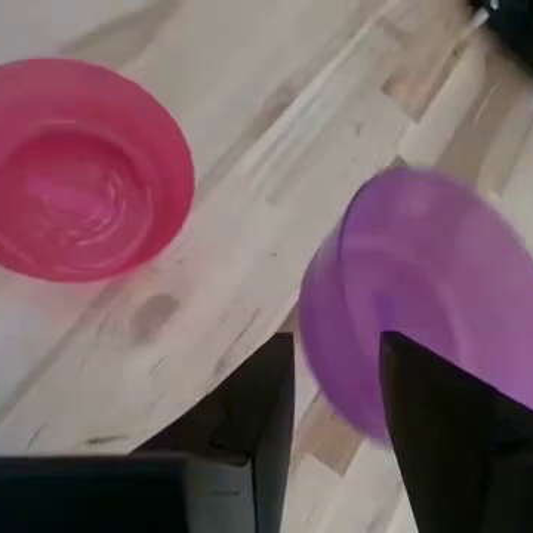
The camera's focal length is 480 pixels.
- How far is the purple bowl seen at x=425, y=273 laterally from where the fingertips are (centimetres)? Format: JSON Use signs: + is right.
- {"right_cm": 4.8}
